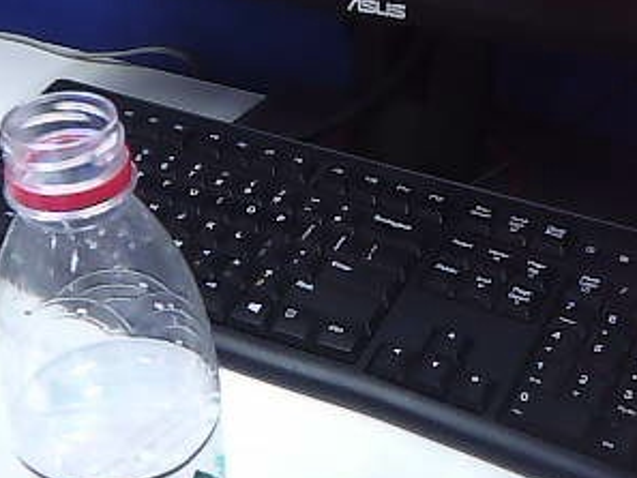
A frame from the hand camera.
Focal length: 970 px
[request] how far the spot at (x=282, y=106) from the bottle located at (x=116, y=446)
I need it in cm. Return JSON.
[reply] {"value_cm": 42.4}
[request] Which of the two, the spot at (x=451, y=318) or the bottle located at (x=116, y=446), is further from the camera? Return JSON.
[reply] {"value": "spot at (x=451, y=318)"}
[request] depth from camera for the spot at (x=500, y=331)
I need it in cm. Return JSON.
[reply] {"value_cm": 46.1}
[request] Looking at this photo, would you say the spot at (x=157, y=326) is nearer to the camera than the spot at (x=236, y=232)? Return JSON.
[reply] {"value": true}
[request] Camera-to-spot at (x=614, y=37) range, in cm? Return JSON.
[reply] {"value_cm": 43.1}
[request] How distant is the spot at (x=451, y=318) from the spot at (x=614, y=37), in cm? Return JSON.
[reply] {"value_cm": 14.2}
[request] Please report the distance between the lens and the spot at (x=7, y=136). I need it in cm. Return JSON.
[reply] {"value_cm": 23.1}
